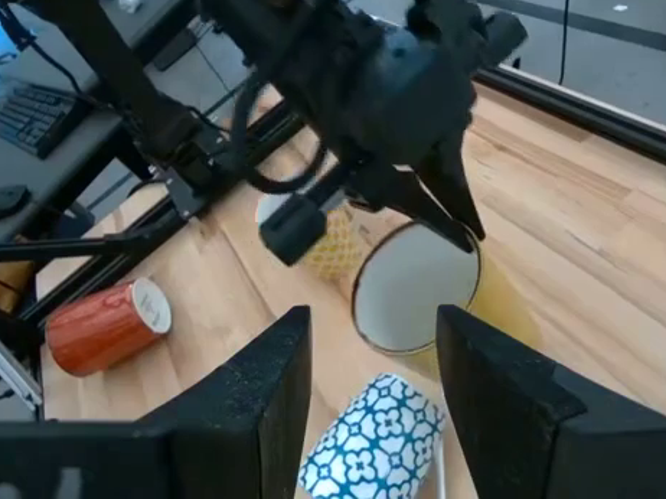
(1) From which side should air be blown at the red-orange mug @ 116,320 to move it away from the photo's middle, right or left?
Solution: Right
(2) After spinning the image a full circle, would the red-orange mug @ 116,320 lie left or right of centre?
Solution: Left
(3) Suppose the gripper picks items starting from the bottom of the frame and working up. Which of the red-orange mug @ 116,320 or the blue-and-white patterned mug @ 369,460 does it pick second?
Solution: The red-orange mug
